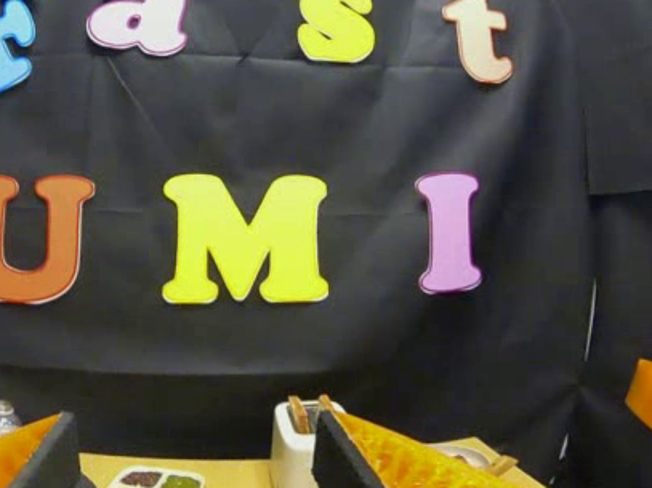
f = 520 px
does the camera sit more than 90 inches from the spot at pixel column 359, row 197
no
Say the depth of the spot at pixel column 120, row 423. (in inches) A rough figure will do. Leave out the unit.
37
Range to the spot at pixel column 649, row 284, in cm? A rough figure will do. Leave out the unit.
109
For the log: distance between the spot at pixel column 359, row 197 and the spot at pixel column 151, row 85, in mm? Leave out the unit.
531
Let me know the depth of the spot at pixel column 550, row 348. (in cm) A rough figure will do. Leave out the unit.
120
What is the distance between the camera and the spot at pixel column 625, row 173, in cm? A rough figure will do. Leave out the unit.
115
